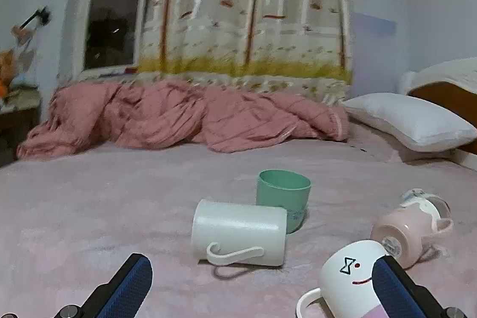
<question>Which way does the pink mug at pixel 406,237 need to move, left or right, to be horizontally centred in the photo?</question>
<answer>Left</answer>
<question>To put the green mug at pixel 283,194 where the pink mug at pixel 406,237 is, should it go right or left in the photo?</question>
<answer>Right</answer>
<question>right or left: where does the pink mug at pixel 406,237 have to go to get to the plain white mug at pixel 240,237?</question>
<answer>Left</answer>
